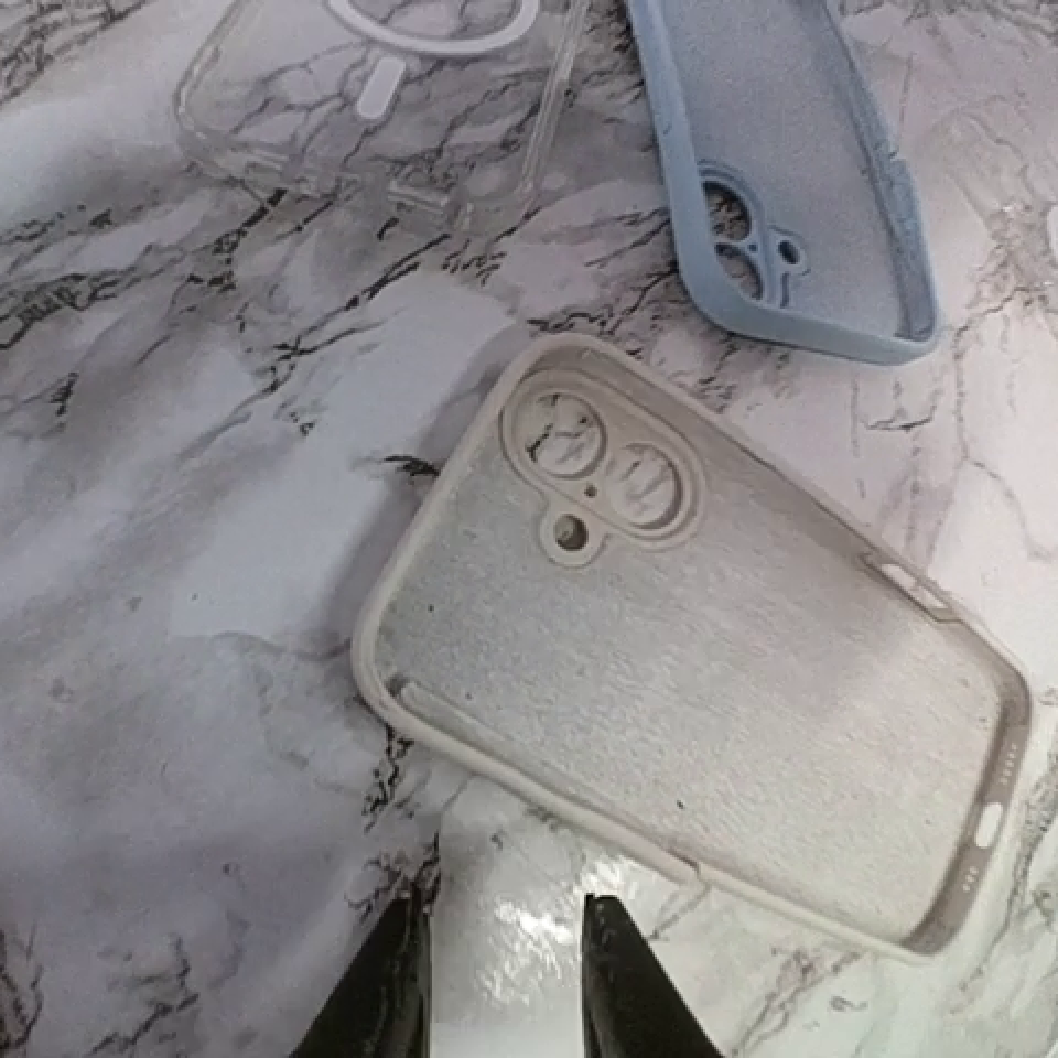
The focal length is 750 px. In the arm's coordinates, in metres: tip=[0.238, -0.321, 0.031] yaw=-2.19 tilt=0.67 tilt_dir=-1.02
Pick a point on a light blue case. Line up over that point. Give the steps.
Light blue case: at (796, 210)
Going straight down, the gripper lands at: (462, 886)
Gap right in the image: about 0.086 m
Gap up in the image: about 0.146 m
Image right, in the arm's axes = (cos(yaw), sin(yaw)) = (cos(-2.19), sin(-2.19)) = (-0.580, -0.814)
Image up, in the arm's axes = (-sin(yaw), cos(yaw)) = (0.814, -0.580)
Move = gap right * image right + gap up * image up = 0.086 * (-0.580, -0.814) + 0.146 * (0.814, -0.580) = (0.069, -0.155) m
Goal = tip + move = (0.238, -0.321) + (0.069, -0.155) = (0.307, -0.476) m
Length of the move = sqrt(0.069^2 + (-0.155)^2) = 0.170 m
Lined up before the move (within 0.02 m)? 0.170 >= 0.02, so no
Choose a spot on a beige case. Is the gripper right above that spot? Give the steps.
Beige case: at (620, 618)
Going straight down, the gripper lands at: (462, 886)
Gap right in the image: about 0.030 m
Gap up in the image: about 0.046 m
Image right, in the arm's axes = (cos(yaw), sin(yaw)) = (cos(-2.19), sin(-2.19)) = (-0.580, -0.814)
Image up, in the arm's axes = (-sin(yaw), cos(yaw)) = (0.814, -0.580)
Move = gap right * image right + gap up * image up = 0.030 * (-0.580, -0.814) + 0.046 * (0.814, -0.580) = (0.020, -0.051) m
Goal = tip + move = (0.238, -0.321) + (0.020, -0.051) = (0.258, -0.372) m
Length of the move = sqrt(0.020^2 + (-0.051)^2) = 0.055 m
Lined up (within 0.02 m)? 0.055 >= 0.02, so no
